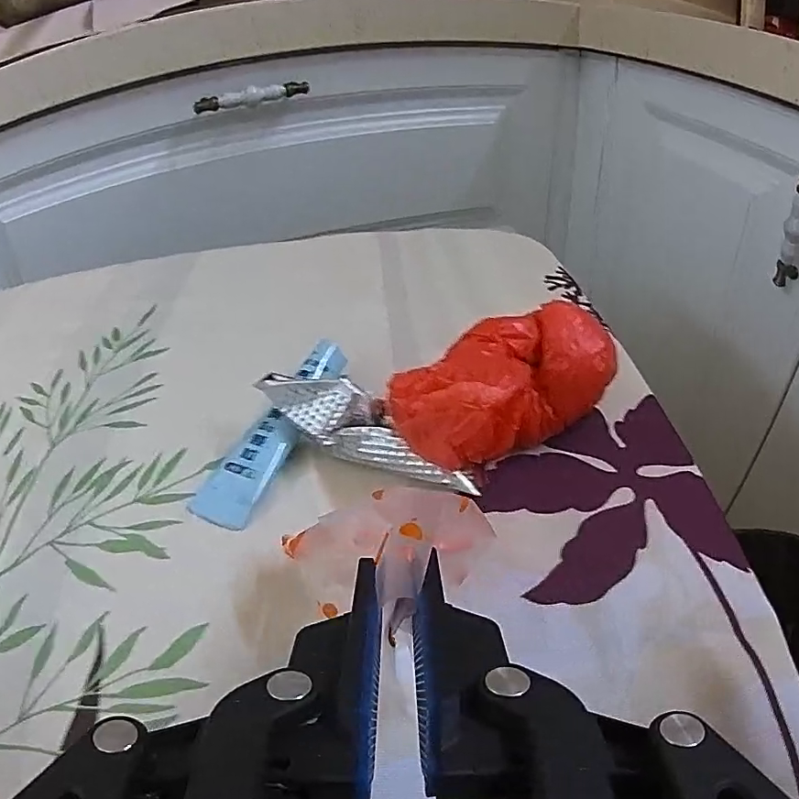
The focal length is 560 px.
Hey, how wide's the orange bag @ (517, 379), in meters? Just about 0.046 m.
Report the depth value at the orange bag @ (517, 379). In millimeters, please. The orange bag @ (517, 379) sits about 166 mm away.
